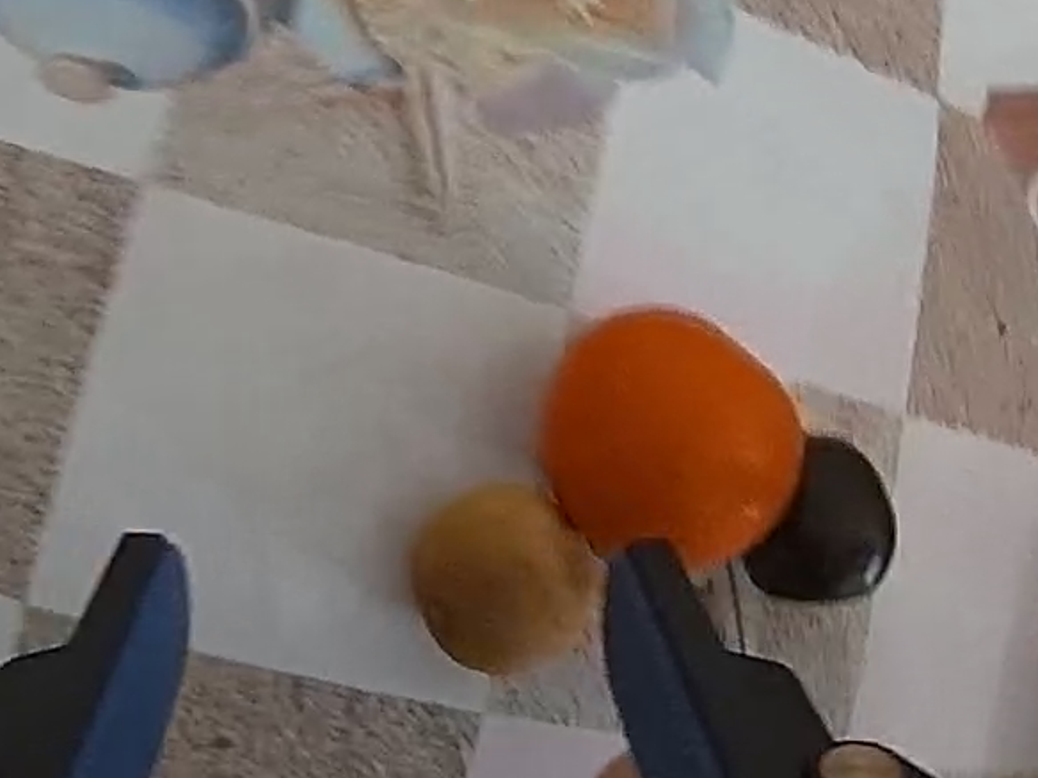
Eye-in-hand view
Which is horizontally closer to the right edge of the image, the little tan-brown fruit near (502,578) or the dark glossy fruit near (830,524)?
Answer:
The dark glossy fruit.
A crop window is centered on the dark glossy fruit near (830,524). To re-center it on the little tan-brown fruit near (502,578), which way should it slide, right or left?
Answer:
Left.
